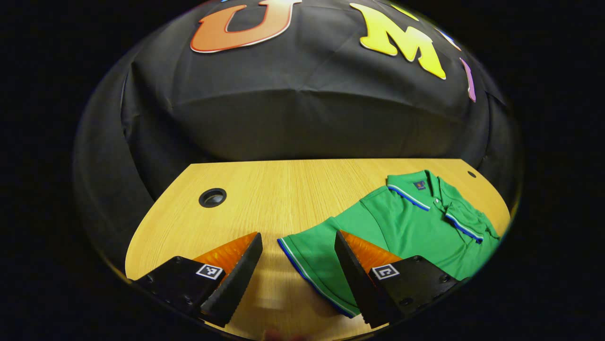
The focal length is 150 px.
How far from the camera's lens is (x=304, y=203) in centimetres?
22.0

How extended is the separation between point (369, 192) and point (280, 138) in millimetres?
222

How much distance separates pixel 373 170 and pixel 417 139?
21.0cm

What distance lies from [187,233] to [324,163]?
0.989 feet

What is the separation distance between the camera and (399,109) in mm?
285

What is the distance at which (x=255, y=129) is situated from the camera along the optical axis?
30.4 cm

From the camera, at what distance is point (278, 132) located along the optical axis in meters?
0.31

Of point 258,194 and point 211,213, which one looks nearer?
point 211,213

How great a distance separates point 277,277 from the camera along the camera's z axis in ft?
0.39

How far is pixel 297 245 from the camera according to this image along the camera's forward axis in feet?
0.51

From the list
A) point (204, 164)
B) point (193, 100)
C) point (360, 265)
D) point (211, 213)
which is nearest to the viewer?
point (360, 265)

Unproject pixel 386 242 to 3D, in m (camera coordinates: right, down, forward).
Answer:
(0.108, 0.098, 0.153)

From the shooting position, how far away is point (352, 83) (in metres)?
0.26

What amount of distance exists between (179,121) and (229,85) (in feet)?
0.52

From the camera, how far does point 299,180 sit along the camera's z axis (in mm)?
273

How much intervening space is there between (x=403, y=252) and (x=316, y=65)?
391 millimetres

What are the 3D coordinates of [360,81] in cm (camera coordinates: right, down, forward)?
(12.8, -22.8, 25.3)

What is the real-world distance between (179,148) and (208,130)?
0.11 metres

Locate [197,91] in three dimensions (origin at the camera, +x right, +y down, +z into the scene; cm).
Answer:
(-23.3, -20.9, 22.6)

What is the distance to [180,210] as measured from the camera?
0.18m

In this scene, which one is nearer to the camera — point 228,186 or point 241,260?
point 241,260

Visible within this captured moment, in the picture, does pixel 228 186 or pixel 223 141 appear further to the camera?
pixel 223 141

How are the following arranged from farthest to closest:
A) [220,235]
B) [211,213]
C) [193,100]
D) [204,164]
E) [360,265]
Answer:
[204,164] > [193,100] > [211,213] > [220,235] > [360,265]
